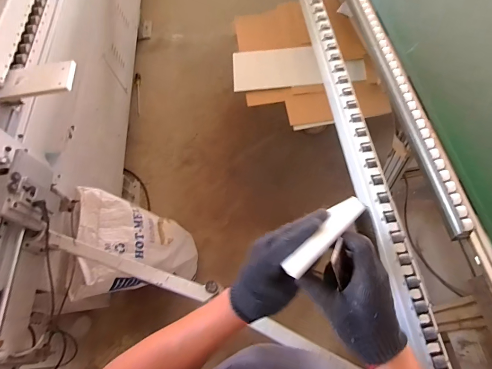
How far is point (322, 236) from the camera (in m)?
0.362
